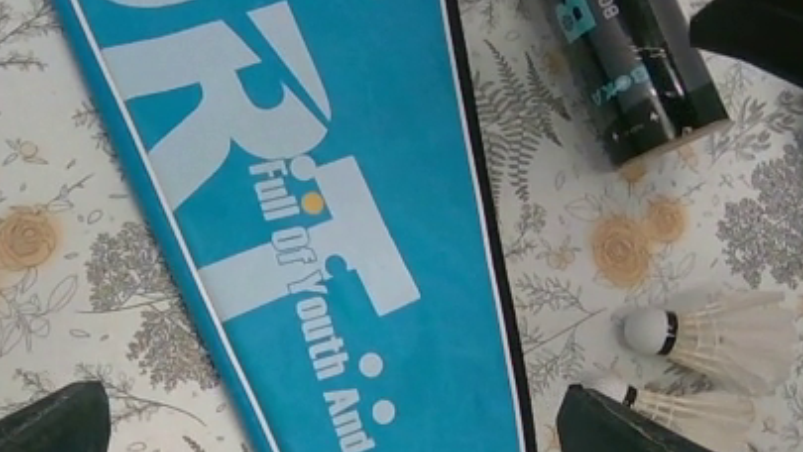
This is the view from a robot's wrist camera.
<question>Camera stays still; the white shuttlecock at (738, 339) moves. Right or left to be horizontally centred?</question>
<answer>Left</answer>
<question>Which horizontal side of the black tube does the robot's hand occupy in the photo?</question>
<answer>Left</answer>
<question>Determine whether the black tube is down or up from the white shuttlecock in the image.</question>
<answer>Up</answer>
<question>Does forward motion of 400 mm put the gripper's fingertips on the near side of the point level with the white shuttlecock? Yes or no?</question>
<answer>No</answer>
